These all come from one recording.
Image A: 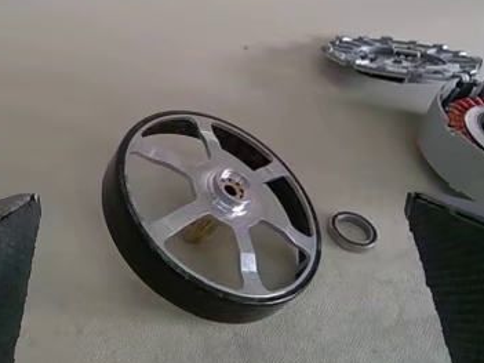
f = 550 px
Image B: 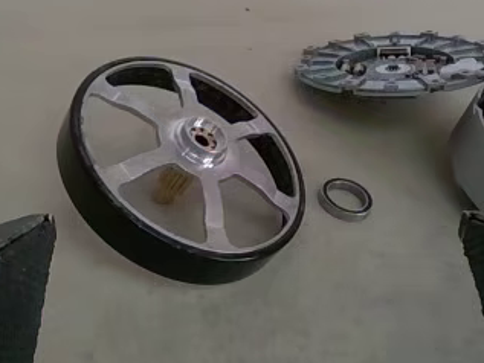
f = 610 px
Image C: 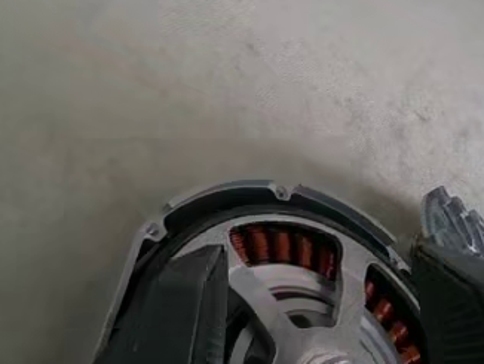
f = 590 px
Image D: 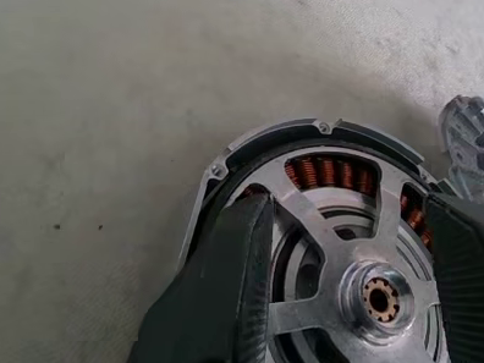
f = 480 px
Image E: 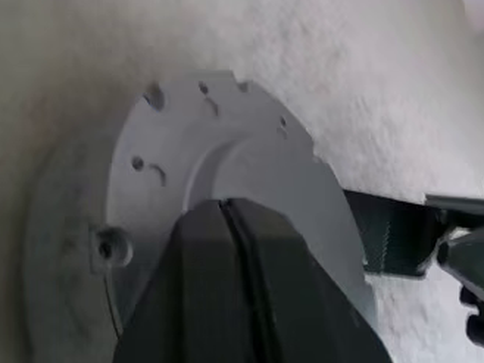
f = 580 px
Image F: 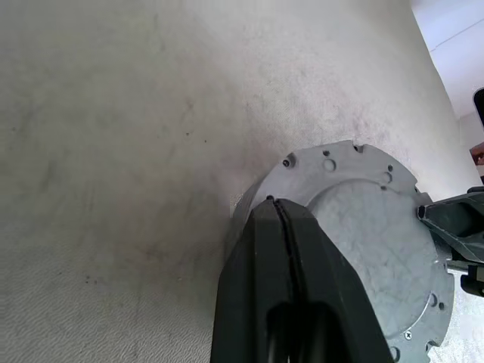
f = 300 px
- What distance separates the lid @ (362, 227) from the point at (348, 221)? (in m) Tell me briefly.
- roughly 0.007 m
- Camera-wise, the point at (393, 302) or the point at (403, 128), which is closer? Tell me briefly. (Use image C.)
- The point at (393, 302), by the look of it.
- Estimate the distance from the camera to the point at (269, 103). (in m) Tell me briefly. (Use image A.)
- It's about 0.322 m away.
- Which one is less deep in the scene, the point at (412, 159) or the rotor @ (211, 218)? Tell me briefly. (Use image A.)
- The rotor @ (211, 218) is in front.
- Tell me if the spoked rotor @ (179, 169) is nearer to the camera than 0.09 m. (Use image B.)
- no
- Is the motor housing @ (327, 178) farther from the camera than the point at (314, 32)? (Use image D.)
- no
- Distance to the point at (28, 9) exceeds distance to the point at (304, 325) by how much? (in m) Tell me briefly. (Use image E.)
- Depth difference is 0.072 m.
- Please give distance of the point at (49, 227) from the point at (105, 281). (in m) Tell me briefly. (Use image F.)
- Somewhere around 0.024 m.
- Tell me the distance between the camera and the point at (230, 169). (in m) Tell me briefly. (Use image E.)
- Estimated at 0.124 m.
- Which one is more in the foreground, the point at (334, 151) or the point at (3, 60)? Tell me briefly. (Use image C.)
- It's the point at (3, 60).
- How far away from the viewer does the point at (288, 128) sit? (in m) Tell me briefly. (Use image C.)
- Its depth is about 0.196 m.
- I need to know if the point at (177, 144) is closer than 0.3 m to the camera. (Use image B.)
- yes
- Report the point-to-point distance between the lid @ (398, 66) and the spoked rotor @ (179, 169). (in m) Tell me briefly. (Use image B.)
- Looks like 0.147 m.
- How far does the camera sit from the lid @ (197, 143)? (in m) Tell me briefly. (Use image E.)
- Somewhere near 0.122 m.
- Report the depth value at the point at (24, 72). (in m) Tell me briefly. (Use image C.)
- Somewhere near 0.143 m.
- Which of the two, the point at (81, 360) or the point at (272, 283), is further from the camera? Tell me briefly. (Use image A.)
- Looks like the point at (272, 283).
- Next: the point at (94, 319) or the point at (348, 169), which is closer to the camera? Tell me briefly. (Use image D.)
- The point at (94, 319) is closer.
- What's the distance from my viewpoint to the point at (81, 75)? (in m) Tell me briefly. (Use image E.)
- 0.147 m, roughly.
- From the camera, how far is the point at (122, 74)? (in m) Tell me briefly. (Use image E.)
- Roughly 0.161 m.
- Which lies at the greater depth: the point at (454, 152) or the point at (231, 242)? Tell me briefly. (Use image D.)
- I'd go with the point at (454, 152).
